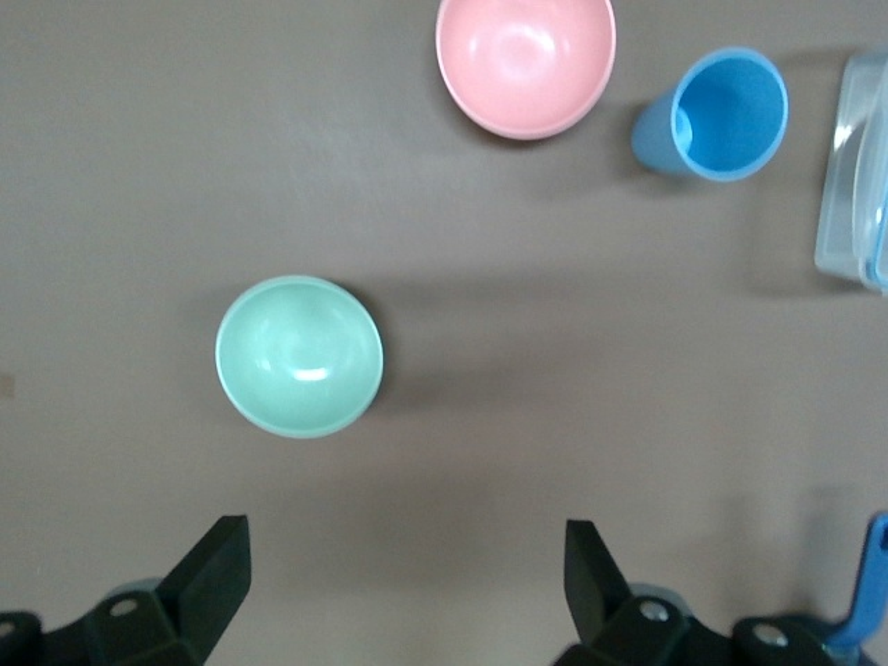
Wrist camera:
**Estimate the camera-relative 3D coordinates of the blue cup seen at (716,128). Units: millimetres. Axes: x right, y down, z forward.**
(223, -171, 440)

